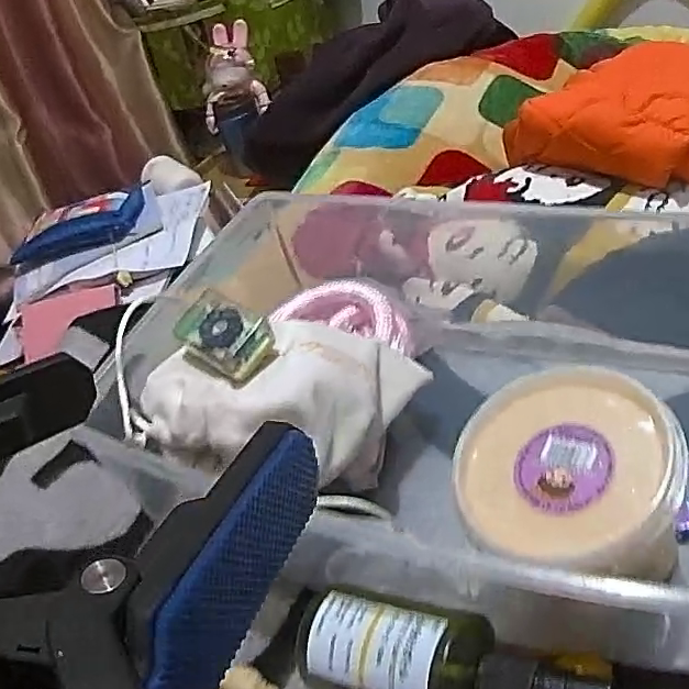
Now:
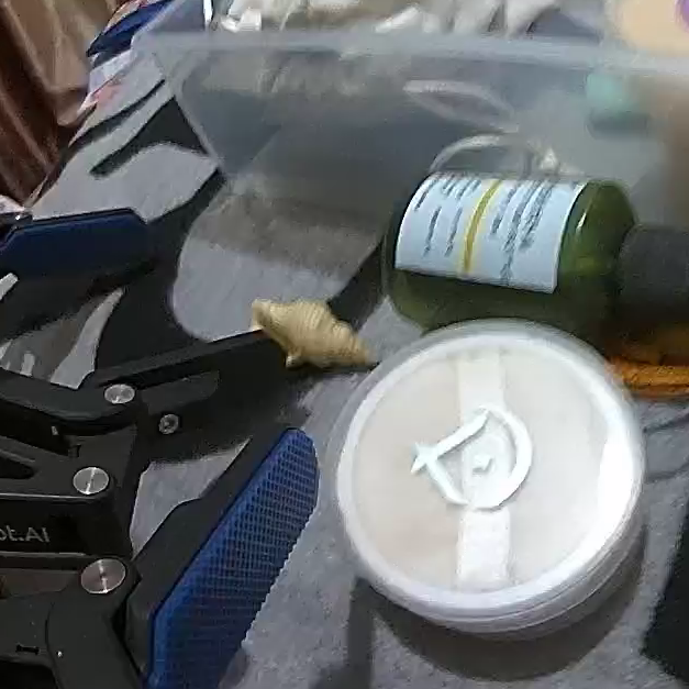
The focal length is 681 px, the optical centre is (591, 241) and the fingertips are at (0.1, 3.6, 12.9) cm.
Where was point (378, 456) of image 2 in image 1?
out of view
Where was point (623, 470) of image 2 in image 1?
out of view
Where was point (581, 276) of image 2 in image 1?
[450, 681]
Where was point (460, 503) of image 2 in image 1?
out of view
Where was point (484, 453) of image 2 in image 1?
out of view
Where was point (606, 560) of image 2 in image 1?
out of view
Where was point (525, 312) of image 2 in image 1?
out of view
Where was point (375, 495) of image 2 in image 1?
out of view
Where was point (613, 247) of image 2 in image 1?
[474, 660]
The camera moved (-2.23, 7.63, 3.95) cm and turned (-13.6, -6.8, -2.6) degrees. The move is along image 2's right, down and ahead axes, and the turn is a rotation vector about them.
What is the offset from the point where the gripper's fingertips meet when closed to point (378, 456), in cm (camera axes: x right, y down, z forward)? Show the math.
In image 1: out of view, so can't triangulate
Depth ≈ 12.8 cm
Right of the camera ≈ -4.3 cm
Down from the camera ≈ 4.3 cm
From the fingertips = (right, down, depth) - fingertips = (-4.3, 4.3, 12.8) - (0.1, 3.6, 12.9) = (-4.4, 0.7, -0.1) cm
Between the fingers? maybe
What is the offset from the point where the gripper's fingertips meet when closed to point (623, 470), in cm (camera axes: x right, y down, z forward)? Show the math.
In image 1: out of view, so can't triangulate
Depth ≈ 12.1 cm
Right of the camera = (x - centre x) · depth / focal length = (623 - 591) · 12.1 / 681 = 0.6 cm
Down from the camera = (y - centre y) · depth / focal length = (470 - 241) · 12.1 / 681 = 4.1 cm
From the fingertips = (right, down, depth) - fingertips = (0.6, 4.1, 12.1) - (0.1, 3.6, 12.9) = (0.5, 0.5, -0.8) cm
Between the fingers? yes
